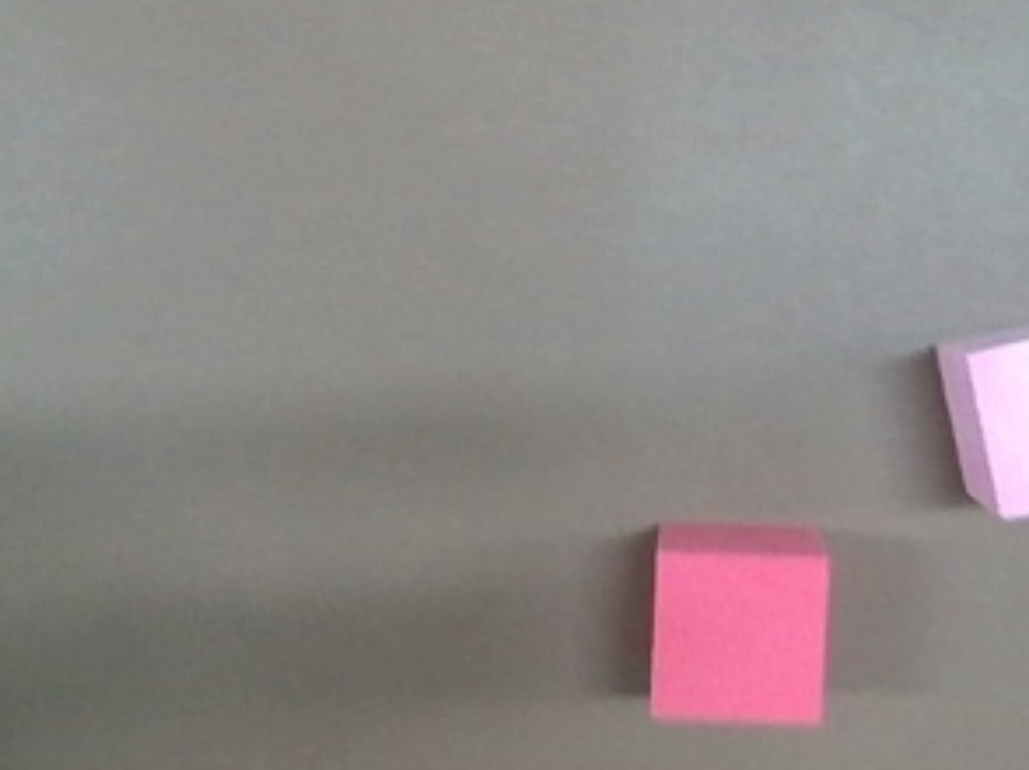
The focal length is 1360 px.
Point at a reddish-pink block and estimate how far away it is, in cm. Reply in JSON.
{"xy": [743, 596], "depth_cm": 46.8}
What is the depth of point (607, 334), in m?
0.522
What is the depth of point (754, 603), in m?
0.468
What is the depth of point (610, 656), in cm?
53.0
